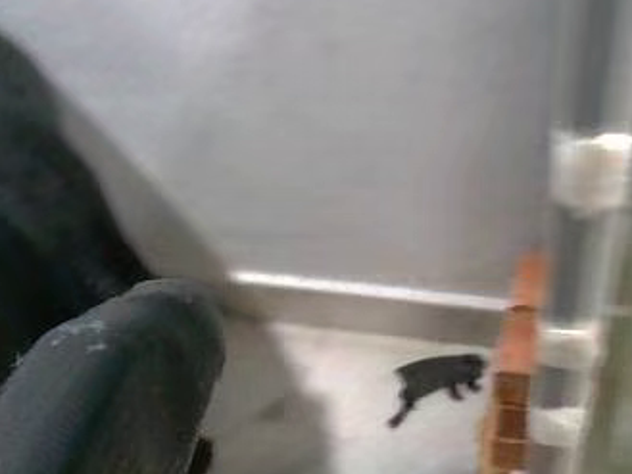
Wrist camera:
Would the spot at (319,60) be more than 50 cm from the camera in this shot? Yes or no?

yes

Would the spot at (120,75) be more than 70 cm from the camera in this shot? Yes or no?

yes

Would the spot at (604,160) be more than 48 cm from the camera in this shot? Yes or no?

no

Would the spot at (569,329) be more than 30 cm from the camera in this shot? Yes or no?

yes

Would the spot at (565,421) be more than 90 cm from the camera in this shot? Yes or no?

no

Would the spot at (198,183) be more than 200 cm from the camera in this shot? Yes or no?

no

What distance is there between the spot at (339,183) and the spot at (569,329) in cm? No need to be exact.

about 55 cm

